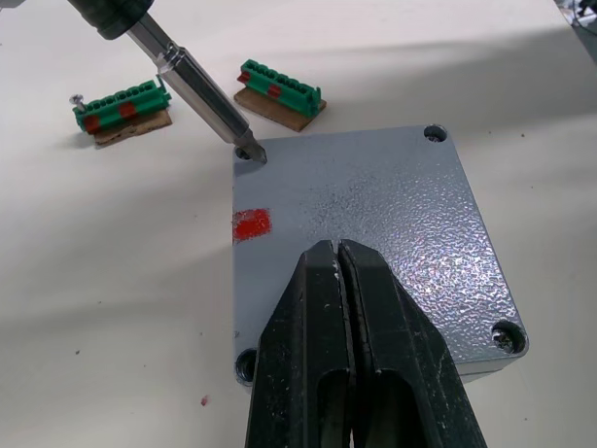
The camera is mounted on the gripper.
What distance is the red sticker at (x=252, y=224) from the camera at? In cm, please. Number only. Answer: 10.6
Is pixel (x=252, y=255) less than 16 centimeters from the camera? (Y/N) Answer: Y
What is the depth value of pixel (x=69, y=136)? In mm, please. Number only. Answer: 197
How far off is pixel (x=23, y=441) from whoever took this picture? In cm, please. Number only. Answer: 11.8
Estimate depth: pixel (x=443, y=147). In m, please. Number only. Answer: 0.121
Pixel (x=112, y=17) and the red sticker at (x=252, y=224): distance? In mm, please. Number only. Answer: 57
